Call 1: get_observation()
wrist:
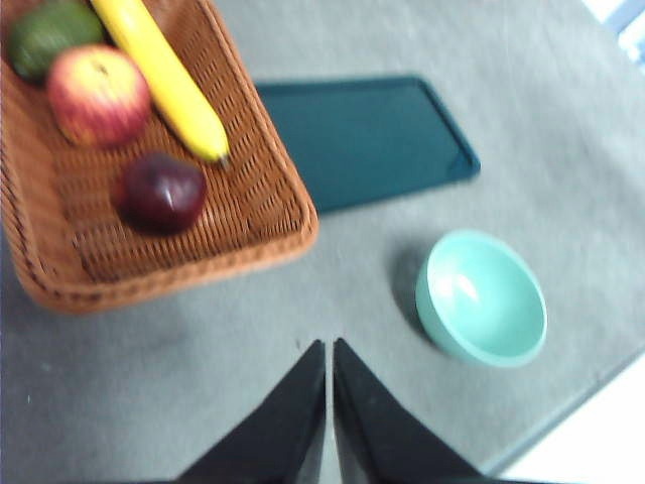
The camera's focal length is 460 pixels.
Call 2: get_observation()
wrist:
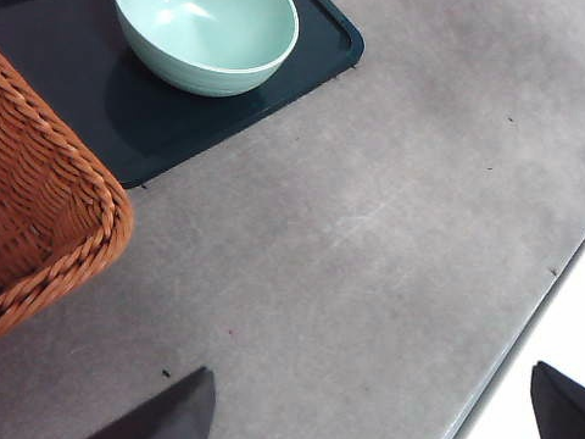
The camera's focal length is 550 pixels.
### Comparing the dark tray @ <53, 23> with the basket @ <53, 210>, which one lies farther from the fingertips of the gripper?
the dark tray

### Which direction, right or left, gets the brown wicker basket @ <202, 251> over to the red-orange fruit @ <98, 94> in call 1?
left

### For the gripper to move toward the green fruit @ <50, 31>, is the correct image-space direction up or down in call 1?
up

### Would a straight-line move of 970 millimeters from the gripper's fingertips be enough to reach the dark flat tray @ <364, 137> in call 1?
yep

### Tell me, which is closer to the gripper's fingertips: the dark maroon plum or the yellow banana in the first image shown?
the dark maroon plum

